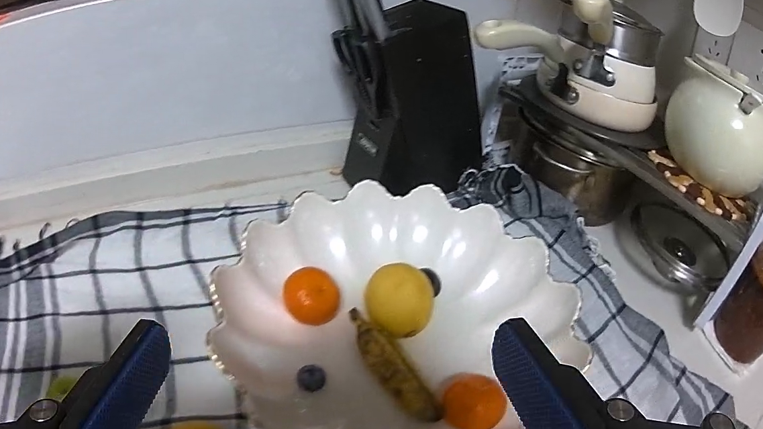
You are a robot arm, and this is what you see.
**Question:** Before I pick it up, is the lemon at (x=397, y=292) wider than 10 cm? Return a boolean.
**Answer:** False

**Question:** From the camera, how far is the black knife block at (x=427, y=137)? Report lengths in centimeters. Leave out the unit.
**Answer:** 45

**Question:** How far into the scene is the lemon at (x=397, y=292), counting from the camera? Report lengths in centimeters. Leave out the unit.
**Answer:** 31

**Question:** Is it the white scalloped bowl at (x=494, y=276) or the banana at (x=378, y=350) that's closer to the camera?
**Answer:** banana

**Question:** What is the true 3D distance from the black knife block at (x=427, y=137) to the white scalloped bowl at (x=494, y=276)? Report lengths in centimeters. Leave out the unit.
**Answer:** 17

